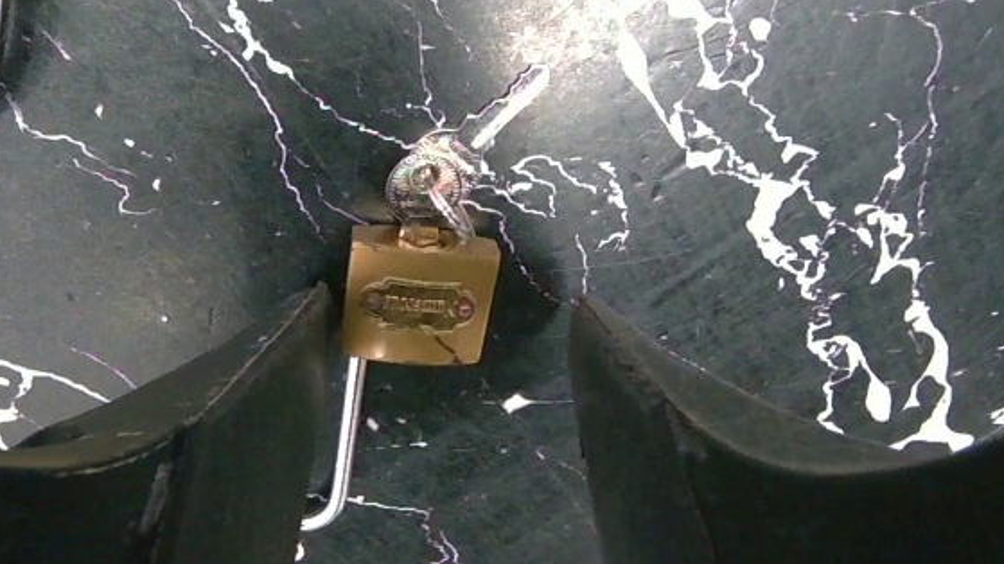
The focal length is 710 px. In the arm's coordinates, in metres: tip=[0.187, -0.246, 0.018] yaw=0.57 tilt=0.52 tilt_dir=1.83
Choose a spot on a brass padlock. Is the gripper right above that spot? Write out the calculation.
Brass padlock: at (421, 284)
Going straight down, the gripper lands at: (445, 302)
Gap right in the image ≈ -0.006 m
Gap up in the image ≈ 0.009 m
Image right, in the arm's axes = (cos(yaw), sin(yaw)) = (cos(0.57), sin(0.57)) = (0.842, 0.540)
Image up, in the arm's axes = (-sin(yaw), cos(yaw)) = (-0.540, 0.842)
Move = gap right × image right + gap up × image up = -0.006 × (0.842, 0.540) + 0.009 × (-0.540, 0.842) = (-0.010, 0.004) m
Target = tip + move = (0.187, -0.246) + (-0.010, 0.004) = (0.177, -0.242) m
Distance to move = √((-0.010)² + 0.004²) = 0.011 m
Lined up (within 0.02 m)? 0.011 < 0.02, so yes
